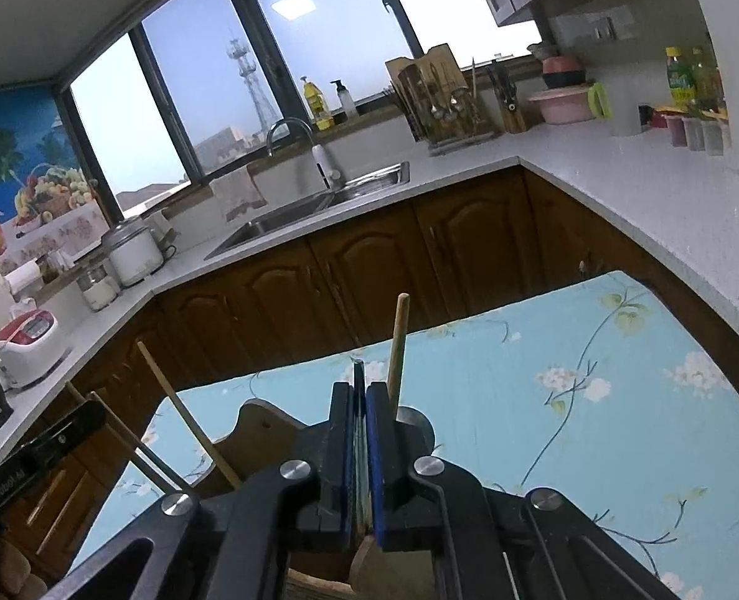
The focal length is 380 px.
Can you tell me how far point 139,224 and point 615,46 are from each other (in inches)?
85.96

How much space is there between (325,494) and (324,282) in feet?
3.992

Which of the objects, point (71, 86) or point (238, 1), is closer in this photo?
point (238, 1)

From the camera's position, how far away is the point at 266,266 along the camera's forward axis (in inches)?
50.12

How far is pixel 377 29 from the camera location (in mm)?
1469

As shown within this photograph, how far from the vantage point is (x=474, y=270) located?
1.208 metres

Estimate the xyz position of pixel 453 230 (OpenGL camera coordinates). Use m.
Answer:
(0.260, 0.213, -1.153)

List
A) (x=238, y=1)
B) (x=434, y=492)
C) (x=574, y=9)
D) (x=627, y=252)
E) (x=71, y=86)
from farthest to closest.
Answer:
(x=71, y=86)
(x=238, y=1)
(x=574, y=9)
(x=627, y=252)
(x=434, y=492)

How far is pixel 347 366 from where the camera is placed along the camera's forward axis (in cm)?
52.0

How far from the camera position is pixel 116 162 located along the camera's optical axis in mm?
1841

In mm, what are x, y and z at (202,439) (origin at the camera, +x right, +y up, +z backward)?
(-117, -99, -239)

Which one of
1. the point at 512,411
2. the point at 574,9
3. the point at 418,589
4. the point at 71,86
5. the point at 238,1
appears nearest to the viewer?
the point at 418,589

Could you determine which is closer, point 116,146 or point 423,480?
point 423,480

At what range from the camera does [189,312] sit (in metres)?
1.399

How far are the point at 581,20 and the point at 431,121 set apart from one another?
2.644 feet

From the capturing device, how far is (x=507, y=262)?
1.183m

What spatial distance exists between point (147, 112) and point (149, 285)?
1058 mm

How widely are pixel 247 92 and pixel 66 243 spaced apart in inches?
50.25

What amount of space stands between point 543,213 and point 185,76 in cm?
185.9

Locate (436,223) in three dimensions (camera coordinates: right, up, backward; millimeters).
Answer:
(205, 233, -1150)

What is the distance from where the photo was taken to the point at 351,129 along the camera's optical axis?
1534 mm

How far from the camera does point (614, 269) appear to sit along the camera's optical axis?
588 mm

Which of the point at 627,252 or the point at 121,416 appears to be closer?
the point at 627,252
